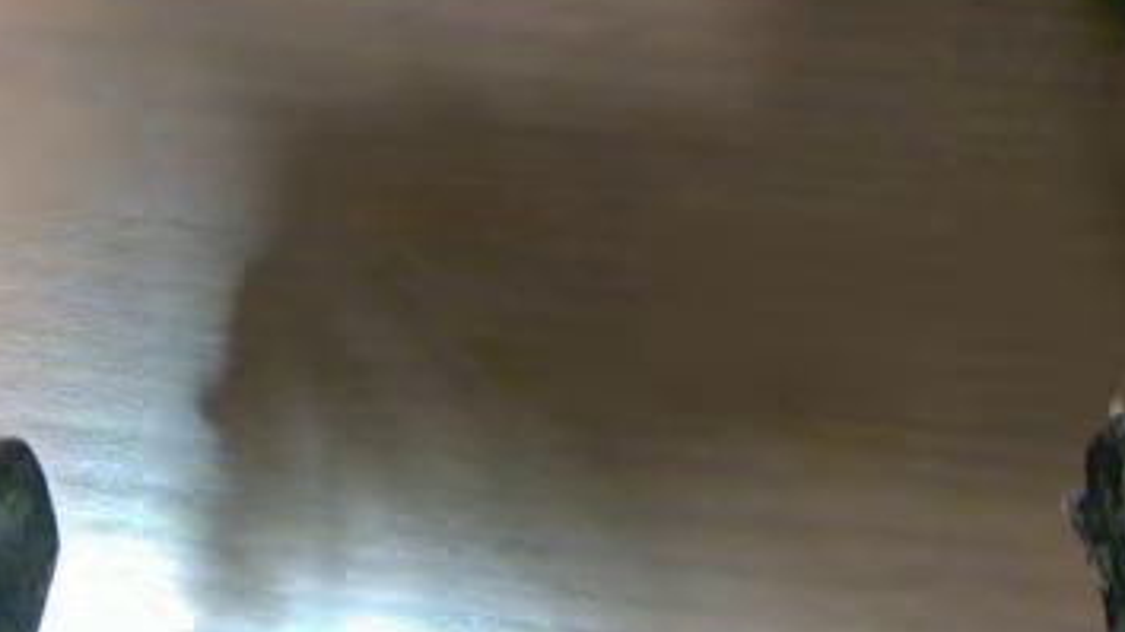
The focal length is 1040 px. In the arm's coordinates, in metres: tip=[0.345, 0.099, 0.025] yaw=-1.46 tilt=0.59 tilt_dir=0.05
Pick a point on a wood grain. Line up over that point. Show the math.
Wood grain: pixel (335, 61)
Spot straight below the gripper: (527, 487)
Gap right in the picture ≈ -0.026 m
Gap up in the picture ≈ 0.053 m
Picture right, in the arm's axes = (cos(yaw), sin(yaw)) = (cos(-1.46), sin(-1.46)) = (0.111, -0.994)
Picture up, in the arm's axes = (-sin(yaw), cos(yaw)) = (0.994, 0.111)
Move = gap right × picture right + gap up × picture up = -0.026 × (0.111, -0.994) + 0.053 × (0.994, 0.111) = (0.050, 0.032) m
Goal = tip + move = (0.345, 0.099) + (0.050, 0.032) = (0.395, 0.131) m
Distance to move = √(0.050² + 0.032²) = 0.059 m
Lined up before moving (within 0.02 m)? 0.059 ≥ 0.02, so no
